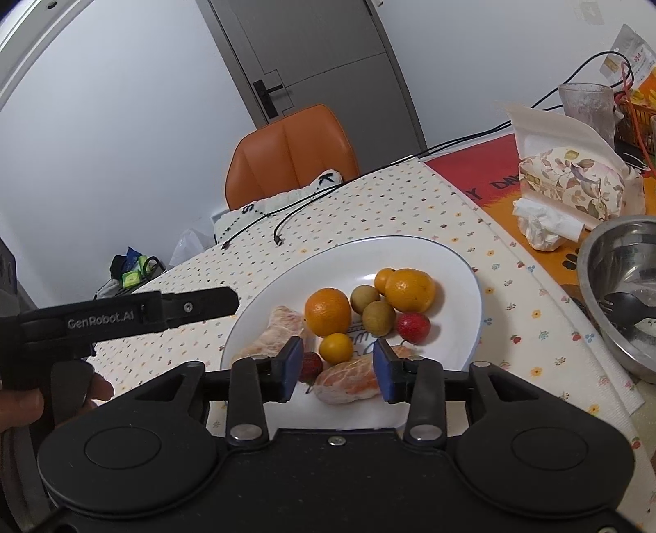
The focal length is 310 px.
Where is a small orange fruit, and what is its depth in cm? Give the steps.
Location: (326, 308)
Opposite edges: (305, 316), (350, 307)
Apparent size = sqrt((350 - 305)**2 + (316 - 307)**2) = 46 px
Actual size ~ 3.7 cm
Distance from the camera = focal length * actual size / apparent size = 310 * 3.7 / 46 = 24.9 cm
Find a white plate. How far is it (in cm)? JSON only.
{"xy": [349, 265], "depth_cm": 29.4}
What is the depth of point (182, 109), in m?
1.411
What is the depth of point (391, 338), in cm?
22.7
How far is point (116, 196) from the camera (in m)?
1.574
